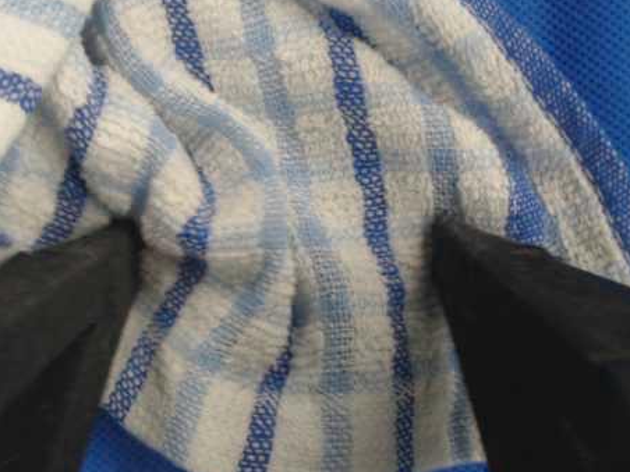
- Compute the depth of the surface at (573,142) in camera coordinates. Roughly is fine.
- Approximately 6 inches.
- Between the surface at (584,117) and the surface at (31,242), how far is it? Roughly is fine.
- Approximately 4 inches.
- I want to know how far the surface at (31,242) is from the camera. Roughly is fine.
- Approximately 6 inches.
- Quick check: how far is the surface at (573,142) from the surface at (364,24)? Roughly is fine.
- Approximately 2 inches.
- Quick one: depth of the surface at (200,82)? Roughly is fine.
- Approximately 6 inches.
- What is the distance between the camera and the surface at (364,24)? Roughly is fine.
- Approximately 6 inches.
